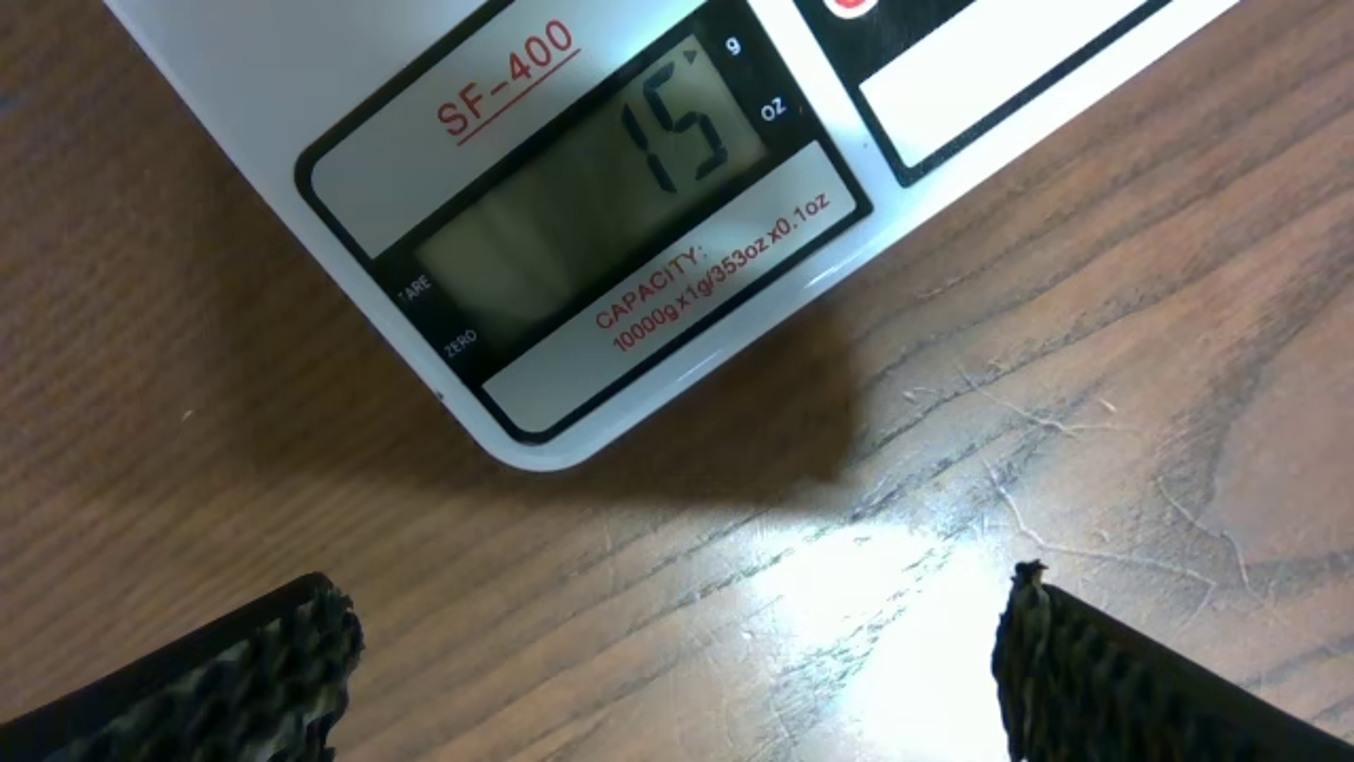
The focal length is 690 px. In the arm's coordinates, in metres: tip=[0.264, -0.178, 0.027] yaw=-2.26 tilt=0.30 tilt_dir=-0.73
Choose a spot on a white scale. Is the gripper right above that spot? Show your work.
White scale: pixel (580, 178)
Spot straight below the gripper: (674, 526)
Gap right in the picture ~ -0.014 m
Gap up in the picture ~ 0.061 m
Picture right, in the arm's axes = (cos(yaw), sin(yaw)) = (cos(-2.26), sin(-2.26)) = (-0.636, -0.772)
Picture up, in the arm's axes = (-sin(yaw), cos(yaw)) = (0.772, -0.636)
Move = gap right * picture right + gap up * picture up = -0.014 * (-0.636, -0.772) + 0.061 * (0.772, -0.636) = (0.056, -0.028) m
New position = tip + move = (0.264, -0.178) + (0.056, -0.028) = (0.320, -0.206) m
Length of the move = sqrt(0.056**2 + (-0.028)**2) = 0.063 m
Lined up (within 0.02 m)? 0.063 >= 0.02, so no
